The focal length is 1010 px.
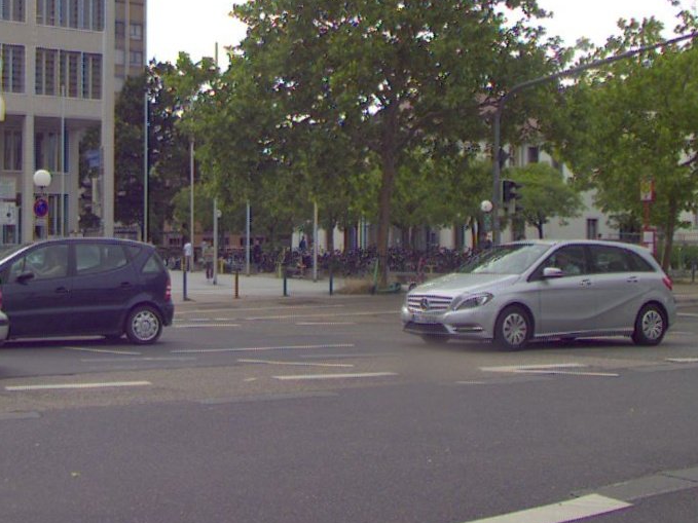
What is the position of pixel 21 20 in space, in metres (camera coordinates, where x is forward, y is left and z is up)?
(58.98, 19.89, 14.22)

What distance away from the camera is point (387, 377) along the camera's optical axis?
10563 mm

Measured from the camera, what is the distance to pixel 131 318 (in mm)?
14797

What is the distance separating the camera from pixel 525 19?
28.3 metres

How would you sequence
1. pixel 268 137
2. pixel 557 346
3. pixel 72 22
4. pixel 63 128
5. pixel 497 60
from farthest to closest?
pixel 63 128, pixel 72 22, pixel 497 60, pixel 268 137, pixel 557 346

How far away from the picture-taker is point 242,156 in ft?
90.4

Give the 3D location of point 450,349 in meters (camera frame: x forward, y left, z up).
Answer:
(13.75, -1.26, -1.10)

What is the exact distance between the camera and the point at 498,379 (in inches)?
426

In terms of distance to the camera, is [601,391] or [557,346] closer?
[601,391]

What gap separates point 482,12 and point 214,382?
2029 centimetres

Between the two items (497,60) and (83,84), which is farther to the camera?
(83,84)

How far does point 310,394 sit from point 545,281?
678 cm

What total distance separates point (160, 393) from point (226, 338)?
236 inches

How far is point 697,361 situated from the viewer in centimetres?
1304

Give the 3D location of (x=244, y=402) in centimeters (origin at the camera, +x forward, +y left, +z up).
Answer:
(882, 92, -118)

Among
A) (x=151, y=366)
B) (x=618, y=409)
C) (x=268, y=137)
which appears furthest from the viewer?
(x=268, y=137)

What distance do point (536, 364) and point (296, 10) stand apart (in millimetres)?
17708

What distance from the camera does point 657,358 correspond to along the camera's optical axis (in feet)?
43.4

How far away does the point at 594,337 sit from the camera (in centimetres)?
1605

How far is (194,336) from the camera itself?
1495 centimetres

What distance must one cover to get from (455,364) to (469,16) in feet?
58.1

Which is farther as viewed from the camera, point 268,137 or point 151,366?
point 268,137

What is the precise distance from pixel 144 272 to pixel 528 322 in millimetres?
5531
